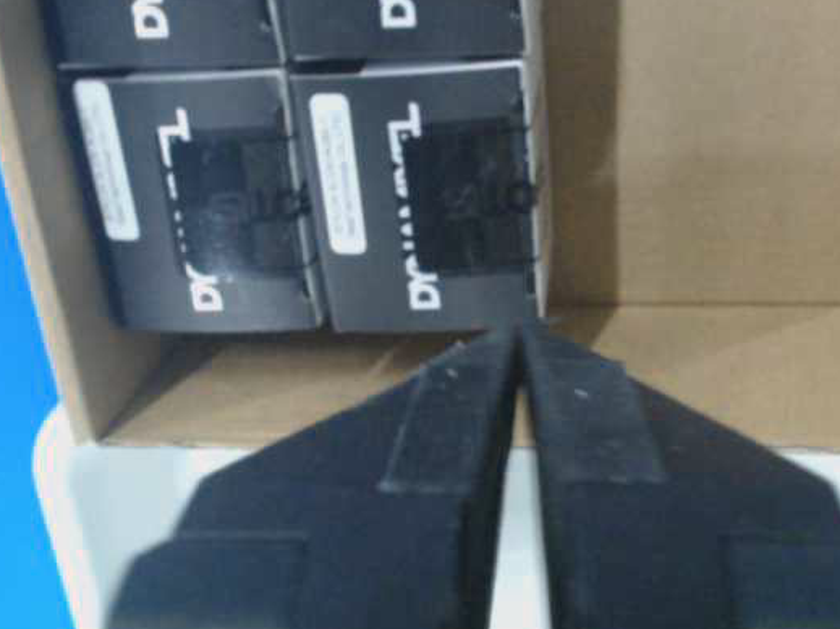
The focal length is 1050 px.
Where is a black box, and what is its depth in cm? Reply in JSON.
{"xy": [190, 162], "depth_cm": 22.2}
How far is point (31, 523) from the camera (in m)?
0.33
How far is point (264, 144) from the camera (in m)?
0.22
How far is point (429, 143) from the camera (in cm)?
21.5
